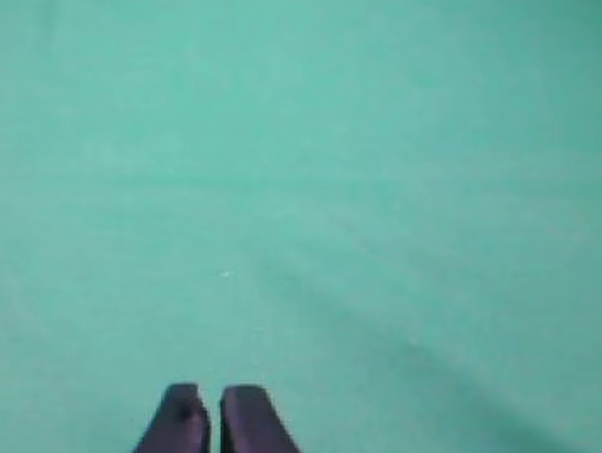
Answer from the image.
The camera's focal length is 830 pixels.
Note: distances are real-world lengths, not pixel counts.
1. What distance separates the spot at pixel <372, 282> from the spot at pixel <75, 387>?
5 inches
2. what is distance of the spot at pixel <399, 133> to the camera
16 inches
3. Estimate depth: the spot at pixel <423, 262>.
13 inches
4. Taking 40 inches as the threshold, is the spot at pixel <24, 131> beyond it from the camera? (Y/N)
N
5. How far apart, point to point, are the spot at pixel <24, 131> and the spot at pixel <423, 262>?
8 inches
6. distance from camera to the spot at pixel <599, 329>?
13 inches
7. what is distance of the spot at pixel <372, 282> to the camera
13 inches
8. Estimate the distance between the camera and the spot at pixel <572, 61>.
18 inches
